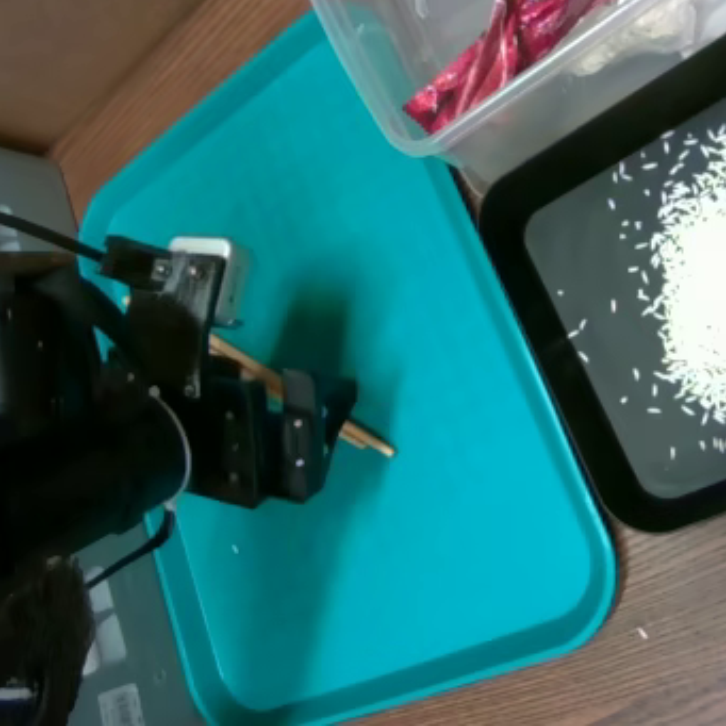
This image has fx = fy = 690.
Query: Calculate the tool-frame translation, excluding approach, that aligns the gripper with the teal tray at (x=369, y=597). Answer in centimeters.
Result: To line the gripper up with the teal tray at (x=369, y=597) in its own frame, it should move 3.0 cm left and 23.8 cm down.
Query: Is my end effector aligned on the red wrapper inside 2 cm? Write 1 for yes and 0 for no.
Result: 0
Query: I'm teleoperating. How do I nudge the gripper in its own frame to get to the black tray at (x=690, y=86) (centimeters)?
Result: Move 12.8 cm right, 4.5 cm up and 27.6 cm forward.
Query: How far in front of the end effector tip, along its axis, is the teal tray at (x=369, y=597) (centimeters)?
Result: Still 23.8 cm.
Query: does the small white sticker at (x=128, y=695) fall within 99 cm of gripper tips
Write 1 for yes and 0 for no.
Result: 1
